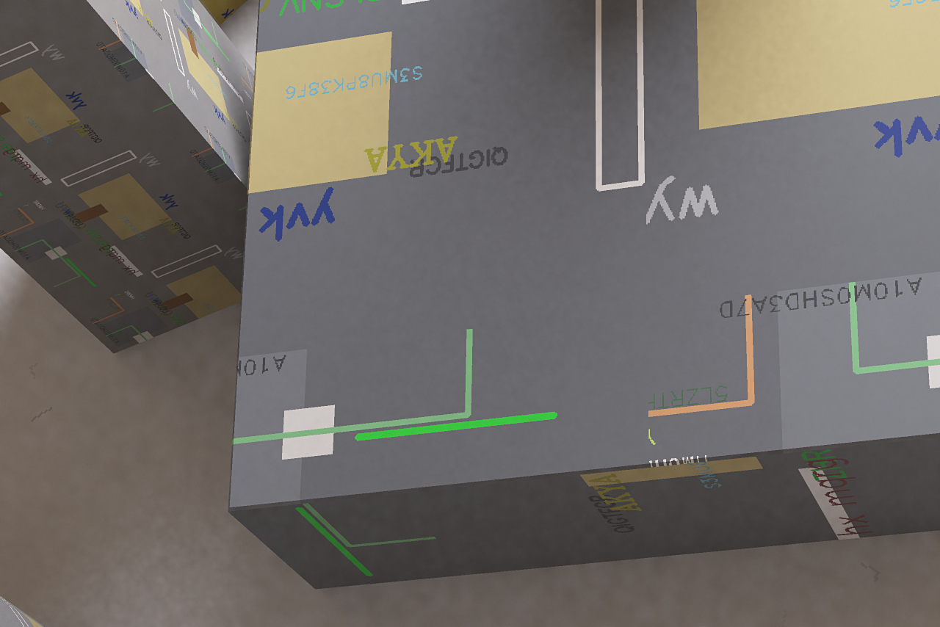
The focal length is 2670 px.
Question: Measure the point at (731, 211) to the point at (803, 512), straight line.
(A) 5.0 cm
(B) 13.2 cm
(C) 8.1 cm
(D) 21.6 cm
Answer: (C)

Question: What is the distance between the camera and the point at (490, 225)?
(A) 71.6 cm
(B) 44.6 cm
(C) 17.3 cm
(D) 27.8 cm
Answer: (A)

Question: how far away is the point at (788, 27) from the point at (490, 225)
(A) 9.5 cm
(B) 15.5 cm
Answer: (A)

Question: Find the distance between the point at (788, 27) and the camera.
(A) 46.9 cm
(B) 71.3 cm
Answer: (B)

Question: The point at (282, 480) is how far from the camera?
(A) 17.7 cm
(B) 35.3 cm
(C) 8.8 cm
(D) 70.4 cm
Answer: (D)

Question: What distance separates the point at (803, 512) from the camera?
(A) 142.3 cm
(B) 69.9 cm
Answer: (B)

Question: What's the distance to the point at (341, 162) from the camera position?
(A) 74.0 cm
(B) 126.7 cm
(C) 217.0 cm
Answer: (A)

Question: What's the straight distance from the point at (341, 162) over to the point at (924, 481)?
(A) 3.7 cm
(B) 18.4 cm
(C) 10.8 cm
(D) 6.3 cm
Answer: (B)

